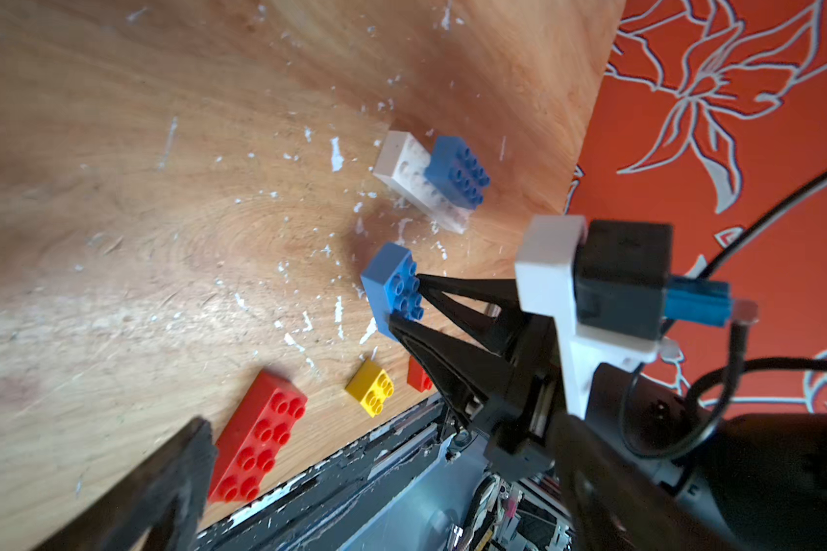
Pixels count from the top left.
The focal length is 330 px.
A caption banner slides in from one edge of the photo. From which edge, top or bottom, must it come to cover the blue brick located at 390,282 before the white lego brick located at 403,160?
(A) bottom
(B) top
(A) bottom
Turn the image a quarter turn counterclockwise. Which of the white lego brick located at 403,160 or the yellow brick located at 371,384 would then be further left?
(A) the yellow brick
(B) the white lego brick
(B) the white lego brick
